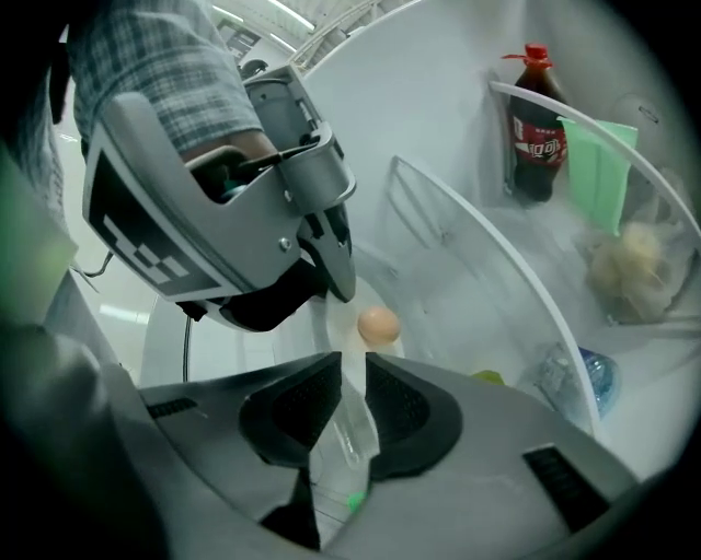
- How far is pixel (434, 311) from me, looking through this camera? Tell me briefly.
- Depth: 14.5 inches.
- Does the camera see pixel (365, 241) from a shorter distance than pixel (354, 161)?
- No
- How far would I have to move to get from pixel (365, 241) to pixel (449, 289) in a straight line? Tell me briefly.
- approx 9.1 inches
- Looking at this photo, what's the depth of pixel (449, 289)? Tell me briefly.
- 14.1 inches from the camera.
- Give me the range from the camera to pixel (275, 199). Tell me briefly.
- Roughly 2.8 inches.
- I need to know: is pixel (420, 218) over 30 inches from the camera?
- No
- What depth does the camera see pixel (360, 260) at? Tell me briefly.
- Roughly 13.9 inches.
